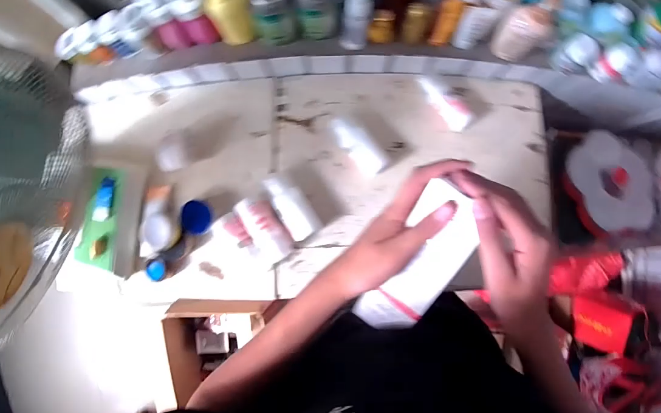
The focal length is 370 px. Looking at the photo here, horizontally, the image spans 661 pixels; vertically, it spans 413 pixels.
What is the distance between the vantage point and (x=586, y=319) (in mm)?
1027

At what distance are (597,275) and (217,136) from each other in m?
1.37

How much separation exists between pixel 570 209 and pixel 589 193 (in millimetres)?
59

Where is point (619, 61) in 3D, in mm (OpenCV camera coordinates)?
(520, -278, 495)

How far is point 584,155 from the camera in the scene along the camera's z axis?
0.72 meters

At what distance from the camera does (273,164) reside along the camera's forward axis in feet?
2.08

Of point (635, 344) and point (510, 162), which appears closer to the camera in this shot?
point (510, 162)

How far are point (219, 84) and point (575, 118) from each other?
83.9 centimetres

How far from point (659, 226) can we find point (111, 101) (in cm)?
132.7

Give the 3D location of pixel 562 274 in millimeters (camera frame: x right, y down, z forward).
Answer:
(800, 229, 1098)

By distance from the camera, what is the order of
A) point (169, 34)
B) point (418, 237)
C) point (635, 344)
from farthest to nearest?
1. point (635, 344)
2. point (169, 34)
3. point (418, 237)

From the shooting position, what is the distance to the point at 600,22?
0.44 m

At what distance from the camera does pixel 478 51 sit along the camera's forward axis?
1.874ft

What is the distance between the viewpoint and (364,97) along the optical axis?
2.133 ft

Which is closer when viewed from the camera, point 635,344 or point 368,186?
point 368,186

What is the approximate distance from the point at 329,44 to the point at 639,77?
0.61 metres

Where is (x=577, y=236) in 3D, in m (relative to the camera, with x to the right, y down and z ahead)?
(0.579, 0.065, 0.739)

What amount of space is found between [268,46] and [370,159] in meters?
0.25

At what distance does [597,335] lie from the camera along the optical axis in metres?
0.96

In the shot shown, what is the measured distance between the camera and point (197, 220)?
590 mm

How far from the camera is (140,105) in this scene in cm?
64.2

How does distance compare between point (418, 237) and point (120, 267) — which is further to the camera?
point (120, 267)

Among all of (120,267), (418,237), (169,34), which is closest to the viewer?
(418,237)
